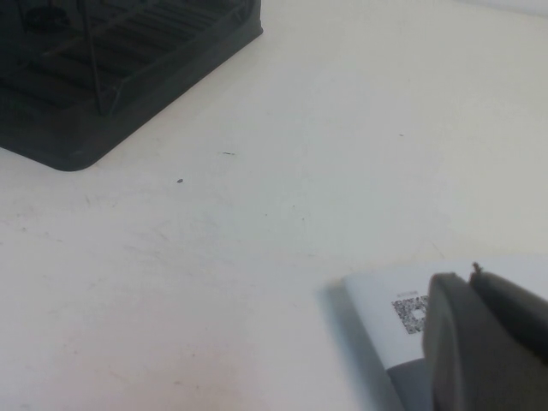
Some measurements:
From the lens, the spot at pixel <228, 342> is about 247 mm away.
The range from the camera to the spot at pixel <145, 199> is 322 mm.
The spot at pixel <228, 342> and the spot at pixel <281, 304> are 36 mm apart.
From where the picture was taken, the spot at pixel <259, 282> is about 278 mm away.
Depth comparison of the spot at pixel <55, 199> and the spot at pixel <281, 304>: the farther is the spot at pixel <55, 199>.
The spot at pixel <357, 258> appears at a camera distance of 300 mm.
